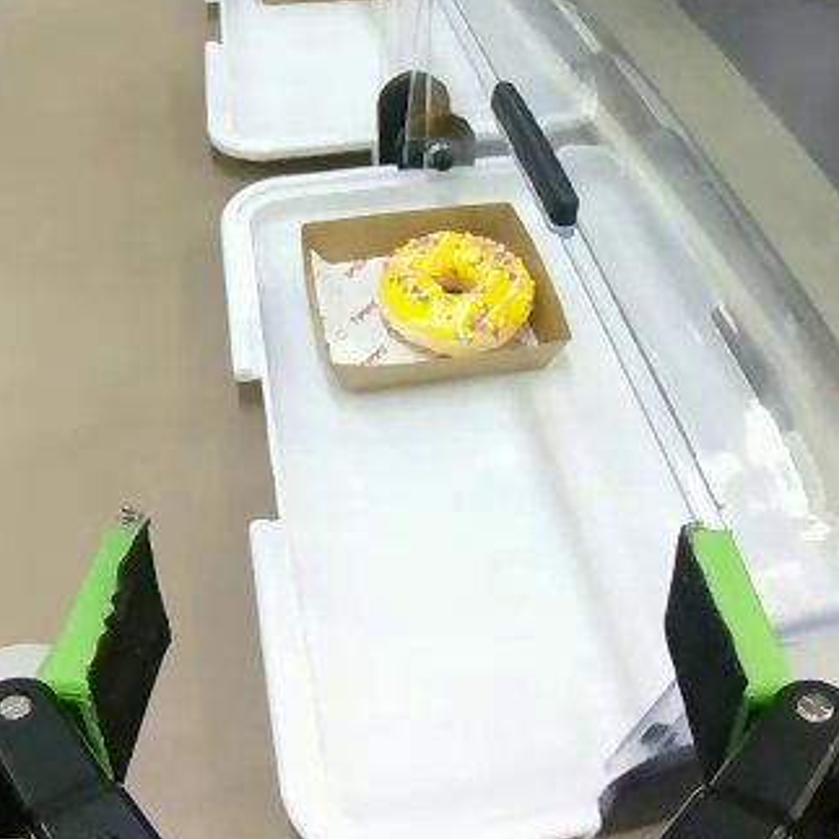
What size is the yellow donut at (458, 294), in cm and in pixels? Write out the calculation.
Real size ≈ 9.1 cm
Opposite edges: (380, 294), (533, 294)
Size in pixels = 533 - 380 = 153 px
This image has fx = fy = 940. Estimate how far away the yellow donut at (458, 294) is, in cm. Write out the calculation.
Depth = focal length × real size / size in pixels = 940 × 9.1 / 153 = 55.9 cm
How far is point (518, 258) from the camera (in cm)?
58.8
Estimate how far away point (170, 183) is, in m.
0.703
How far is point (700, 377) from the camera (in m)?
0.311
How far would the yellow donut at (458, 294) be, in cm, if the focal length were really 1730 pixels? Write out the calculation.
Depth = focal length × real size / size in pixels = 1730 × 9.1 / 153 = 102.9 cm
